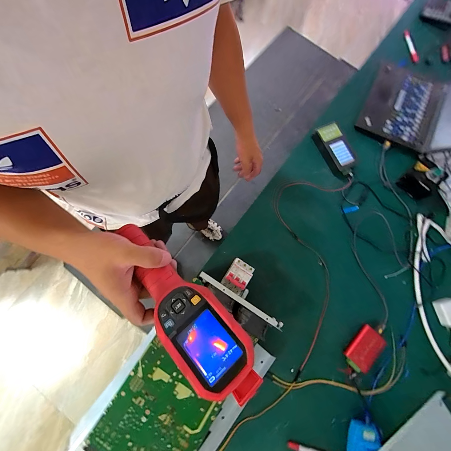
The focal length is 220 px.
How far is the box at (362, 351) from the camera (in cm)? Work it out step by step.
Endpoints: (378, 332), (351, 367)
Real span ≈ 11.1 cm
Span in the image = sqrt((378 - 351)^2 + (367 - 332)^2) = 44 px
Depth = focal length * real span / span in the image = 220 * 11.1 / 44 = 55.5 cm
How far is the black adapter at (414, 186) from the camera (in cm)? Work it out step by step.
Endpoints: (403, 175), (429, 195)
Real span ≈ 9.8 cm
Span in the image = sqrt((429 - 403)^2 + (195 - 175)^2) = 33 px
Depth = focal length * real span / span in the image = 220 * 9.8 / 33 = 65.3 cm
